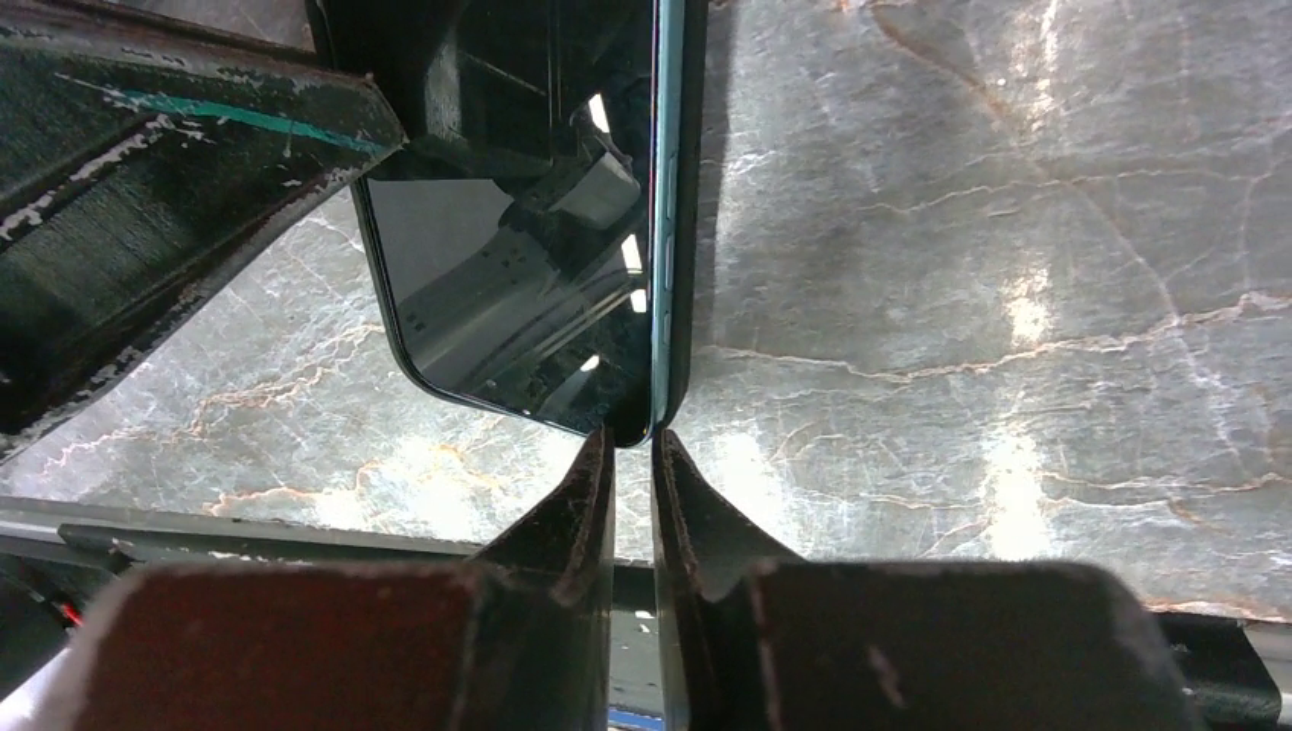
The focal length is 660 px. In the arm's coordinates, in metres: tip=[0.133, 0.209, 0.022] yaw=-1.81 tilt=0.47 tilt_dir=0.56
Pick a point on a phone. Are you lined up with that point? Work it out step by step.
Phone: at (526, 209)
Going straight down, the gripper lands at: (658, 403)
Gap right in the image ≈ -0.027 m
Gap up in the image ≈ 0.049 m
Image right, in the arm's axes = (cos(yaw), sin(yaw)) = (cos(-1.81), sin(-1.81)) = (-0.237, -0.972)
Image up, in the arm's axes = (-sin(yaw), cos(yaw)) = (0.972, -0.237)
Move = gap right × image right + gap up × image up = -0.027 × (-0.237, -0.972) + 0.049 × (0.972, -0.237) = (0.054, 0.015) m
Goal = tip + move = (0.133, 0.209) + (0.054, 0.015) = (0.187, 0.224) m
Distance to move = √(0.054² + 0.015²) = 0.056 m
Lined up (within 0.02 m)? 0.056 ≥ 0.02, so no
